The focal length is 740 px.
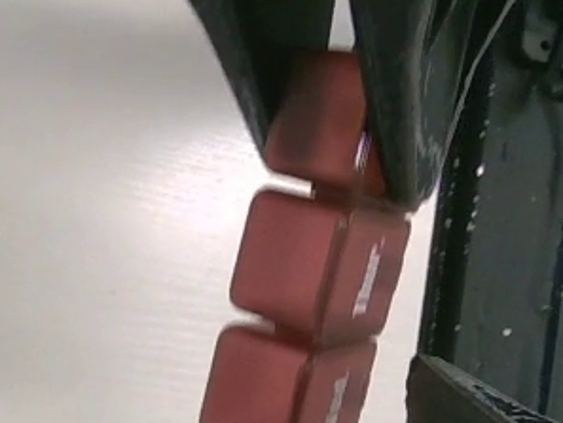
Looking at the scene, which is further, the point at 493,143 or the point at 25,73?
the point at 493,143

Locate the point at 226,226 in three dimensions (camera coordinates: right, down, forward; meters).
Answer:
(-0.029, 0.008, 0.377)

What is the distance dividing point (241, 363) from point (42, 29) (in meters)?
0.267

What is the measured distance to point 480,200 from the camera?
1.400 ft

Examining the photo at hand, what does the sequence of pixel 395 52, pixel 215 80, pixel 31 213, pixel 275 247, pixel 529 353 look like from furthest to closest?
pixel 529 353
pixel 215 80
pixel 31 213
pixel 275 247
pixel 395 52

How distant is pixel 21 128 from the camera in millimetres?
350

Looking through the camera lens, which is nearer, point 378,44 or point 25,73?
point 378,44

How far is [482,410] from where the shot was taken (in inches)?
4.42

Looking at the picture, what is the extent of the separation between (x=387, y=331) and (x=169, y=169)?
143 millimetres

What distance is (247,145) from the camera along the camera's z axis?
38.7 cm

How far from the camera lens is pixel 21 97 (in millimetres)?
352

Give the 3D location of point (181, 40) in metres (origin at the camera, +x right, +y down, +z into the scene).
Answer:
(-0.052, -0.086, 0.383)

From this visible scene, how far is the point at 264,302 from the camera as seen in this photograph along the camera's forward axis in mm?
146

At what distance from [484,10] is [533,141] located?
0.311m

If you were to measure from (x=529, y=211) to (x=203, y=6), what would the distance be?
338 mm

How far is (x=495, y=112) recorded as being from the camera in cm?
43.7

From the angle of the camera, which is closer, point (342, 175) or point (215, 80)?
point (342, 175)

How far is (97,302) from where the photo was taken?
0.350 m

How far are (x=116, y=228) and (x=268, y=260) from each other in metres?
0.226

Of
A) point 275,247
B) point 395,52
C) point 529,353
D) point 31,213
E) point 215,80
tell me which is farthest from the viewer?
point 529,353

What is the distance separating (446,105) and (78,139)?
24.7cm

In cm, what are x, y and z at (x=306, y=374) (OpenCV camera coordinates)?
(0.5, 3.1, 14.1)

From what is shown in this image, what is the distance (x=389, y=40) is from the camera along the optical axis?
12.3 centimetres
